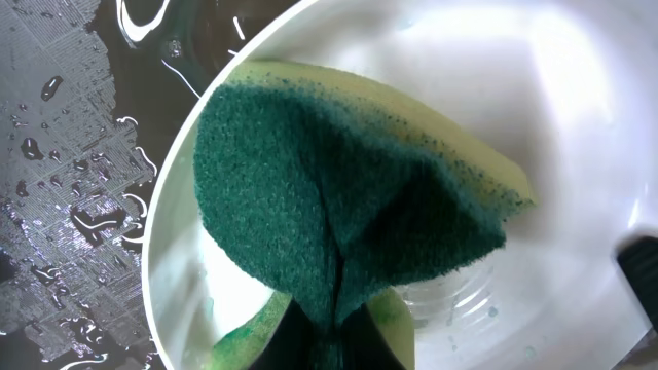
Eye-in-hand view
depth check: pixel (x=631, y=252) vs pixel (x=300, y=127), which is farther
Comparing pixel (x=300, y=127) and pixel (x=631, y=252), the more distant object is pixel (x=631, y=252).
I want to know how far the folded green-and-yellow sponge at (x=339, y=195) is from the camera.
The folded green-and-yellow sponge at (x=339, y=195) has a depth from the camera of 79 mm.
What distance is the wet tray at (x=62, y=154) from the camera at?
From the lens, the wet tray at (x=62, y=154) is about 92 mm away.
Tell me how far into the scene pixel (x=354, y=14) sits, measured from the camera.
Measured from the camera, pixel (x=354, y=14) is 87 mm away.
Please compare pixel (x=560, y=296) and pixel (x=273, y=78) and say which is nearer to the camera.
Of pixel (x=560, y=296) and pixel (x=273, y=78), the shallower in depth is pixel (x=273, y=78).
